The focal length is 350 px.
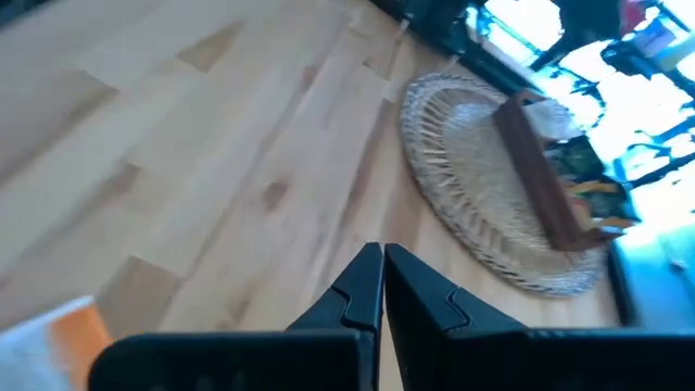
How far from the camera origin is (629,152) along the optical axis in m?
3.34

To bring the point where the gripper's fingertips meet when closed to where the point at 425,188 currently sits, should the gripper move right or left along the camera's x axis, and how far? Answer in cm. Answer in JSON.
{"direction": "right", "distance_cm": 7.2}

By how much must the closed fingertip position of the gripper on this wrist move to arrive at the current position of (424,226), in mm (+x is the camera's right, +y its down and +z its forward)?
(66, 13, 276)

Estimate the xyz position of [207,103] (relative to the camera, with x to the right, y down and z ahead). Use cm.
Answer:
(-13.7, -8.8, 33.1)

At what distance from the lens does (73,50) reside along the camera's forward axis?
0.963ft

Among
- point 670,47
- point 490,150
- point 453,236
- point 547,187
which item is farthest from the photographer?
point 670,47

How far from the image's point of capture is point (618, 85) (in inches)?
129.67

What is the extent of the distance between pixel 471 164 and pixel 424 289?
0.44 meters

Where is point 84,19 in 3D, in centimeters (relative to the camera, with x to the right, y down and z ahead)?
(-24.1, -16.0, 31.3)

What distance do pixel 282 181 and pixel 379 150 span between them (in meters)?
0.13

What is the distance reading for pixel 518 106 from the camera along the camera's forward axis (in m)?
0.53

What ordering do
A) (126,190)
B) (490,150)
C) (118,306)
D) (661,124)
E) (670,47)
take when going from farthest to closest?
(661,124) → (670,47) → (490,150) → (126,190) → (118,306)

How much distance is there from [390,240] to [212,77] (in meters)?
0.24

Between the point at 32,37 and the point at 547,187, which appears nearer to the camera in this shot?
the point at 32,37

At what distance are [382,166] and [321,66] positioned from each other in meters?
0.15

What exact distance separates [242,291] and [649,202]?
3641 mm

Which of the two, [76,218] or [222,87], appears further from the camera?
[222,87]

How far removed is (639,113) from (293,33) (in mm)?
4160

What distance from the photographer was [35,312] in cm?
20.2

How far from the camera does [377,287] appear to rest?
7.5 cm

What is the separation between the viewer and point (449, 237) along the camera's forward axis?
395mm

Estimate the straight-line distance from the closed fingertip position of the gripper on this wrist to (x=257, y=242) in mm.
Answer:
199

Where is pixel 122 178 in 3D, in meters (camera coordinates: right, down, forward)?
(-0.173, -0.014, 0.261)

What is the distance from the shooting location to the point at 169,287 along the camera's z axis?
0.24 m

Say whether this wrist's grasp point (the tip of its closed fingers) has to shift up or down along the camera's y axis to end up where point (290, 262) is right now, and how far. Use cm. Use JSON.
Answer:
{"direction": "down", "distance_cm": 3.5}

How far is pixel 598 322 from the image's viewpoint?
0.44 meters

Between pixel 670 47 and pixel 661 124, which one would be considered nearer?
pixel 670 47
